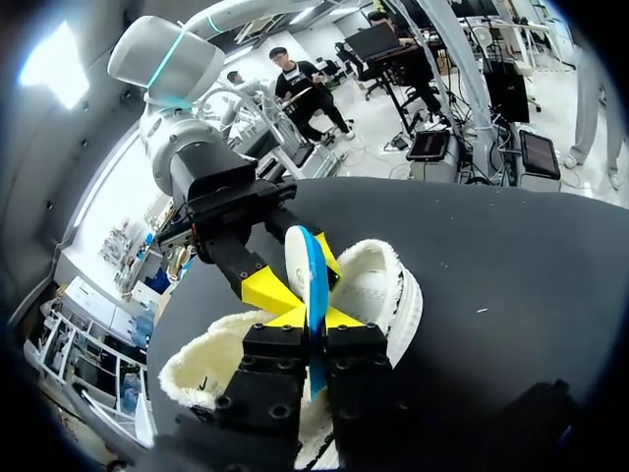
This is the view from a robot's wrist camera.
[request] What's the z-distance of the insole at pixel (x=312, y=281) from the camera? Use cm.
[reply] Approx. 9.6 centimetres.
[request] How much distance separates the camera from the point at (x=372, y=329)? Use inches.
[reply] Approx. 3.2 inches.
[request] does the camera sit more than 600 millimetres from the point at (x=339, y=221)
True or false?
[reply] False.
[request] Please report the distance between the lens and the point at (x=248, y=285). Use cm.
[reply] Approx. 11.3 centimetres.
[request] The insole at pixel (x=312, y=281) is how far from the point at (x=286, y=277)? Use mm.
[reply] Approx. 167 millimetres.
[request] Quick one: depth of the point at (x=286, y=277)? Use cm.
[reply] Approx. 25.5 centimetres.
